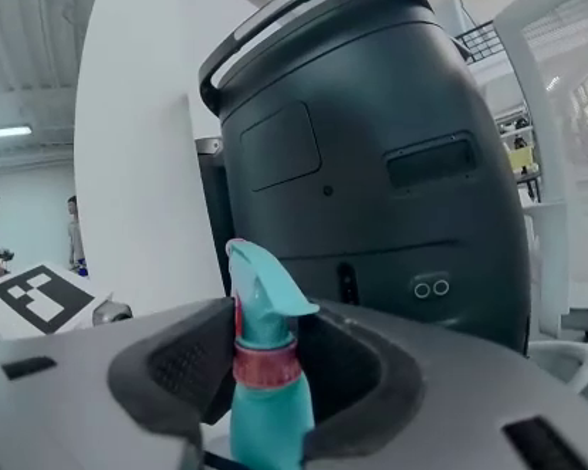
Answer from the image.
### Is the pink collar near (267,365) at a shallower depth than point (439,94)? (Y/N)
Y

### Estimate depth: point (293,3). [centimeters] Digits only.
20.5

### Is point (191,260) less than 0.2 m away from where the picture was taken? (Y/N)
N

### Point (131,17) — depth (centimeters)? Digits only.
25.5

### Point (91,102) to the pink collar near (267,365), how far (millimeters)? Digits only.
480

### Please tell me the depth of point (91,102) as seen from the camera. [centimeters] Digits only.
23.9

